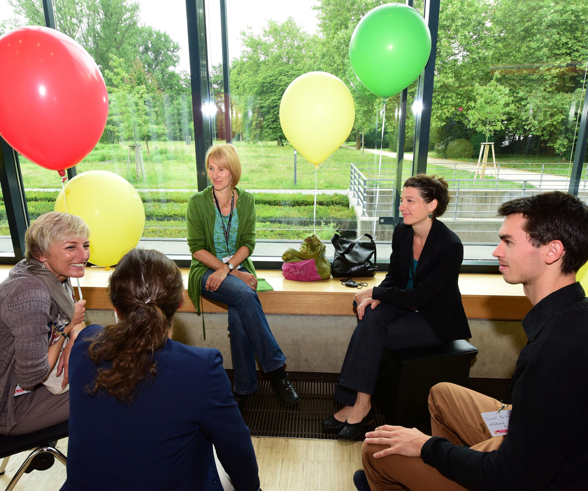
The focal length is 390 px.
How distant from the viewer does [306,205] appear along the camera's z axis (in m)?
3.01

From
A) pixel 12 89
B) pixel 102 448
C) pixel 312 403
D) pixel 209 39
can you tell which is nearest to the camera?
pixel 102 448

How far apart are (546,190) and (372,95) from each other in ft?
4.85

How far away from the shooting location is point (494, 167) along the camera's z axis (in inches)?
111

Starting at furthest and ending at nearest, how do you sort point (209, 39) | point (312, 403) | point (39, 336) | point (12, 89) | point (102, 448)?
point (209, 39), point (312, 403), point (12, 89), point (39, 336), point (102, 448)

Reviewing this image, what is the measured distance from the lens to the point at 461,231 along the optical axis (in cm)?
300

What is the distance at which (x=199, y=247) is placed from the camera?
2396 mm

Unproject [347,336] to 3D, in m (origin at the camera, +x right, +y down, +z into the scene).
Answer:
(0.36, 0.60, 2.61)

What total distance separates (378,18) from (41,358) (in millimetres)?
2205

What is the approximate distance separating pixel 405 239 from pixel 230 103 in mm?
1613

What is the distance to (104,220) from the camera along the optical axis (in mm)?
2303

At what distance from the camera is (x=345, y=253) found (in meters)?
2.73

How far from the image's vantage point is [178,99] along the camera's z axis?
2.84 metres

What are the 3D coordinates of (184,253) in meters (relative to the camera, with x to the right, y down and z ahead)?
(-0.88, 0.07, 3.17)

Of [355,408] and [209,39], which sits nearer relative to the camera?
[355,408]

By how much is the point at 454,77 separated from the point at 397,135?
53 centimetres

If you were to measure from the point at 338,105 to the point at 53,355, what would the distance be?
72.7 inches

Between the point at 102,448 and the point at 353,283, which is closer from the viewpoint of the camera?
the point at 102,448

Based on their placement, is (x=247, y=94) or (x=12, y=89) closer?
(x=12, y=89)

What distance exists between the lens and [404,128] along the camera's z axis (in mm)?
2768

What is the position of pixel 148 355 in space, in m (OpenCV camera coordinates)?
(-0.34, 0.25, 0.91)

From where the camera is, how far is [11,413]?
1.38m

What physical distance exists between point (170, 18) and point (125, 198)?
1326mm
